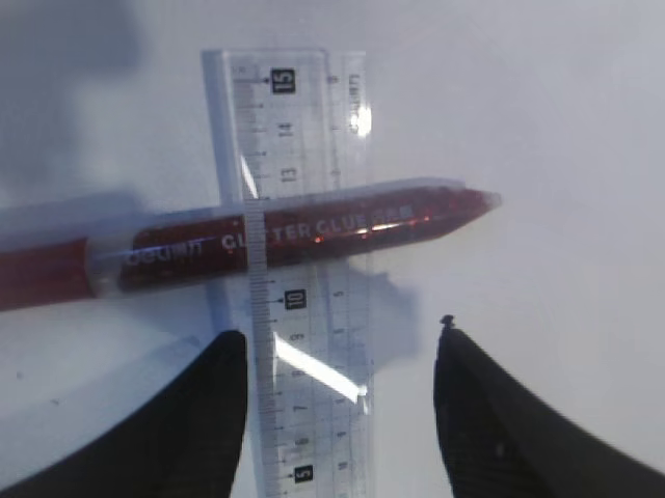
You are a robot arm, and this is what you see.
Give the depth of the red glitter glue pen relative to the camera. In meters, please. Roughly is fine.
0.12 m
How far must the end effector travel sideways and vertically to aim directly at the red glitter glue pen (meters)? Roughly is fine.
right: 0.00 m; up: 0.03 m
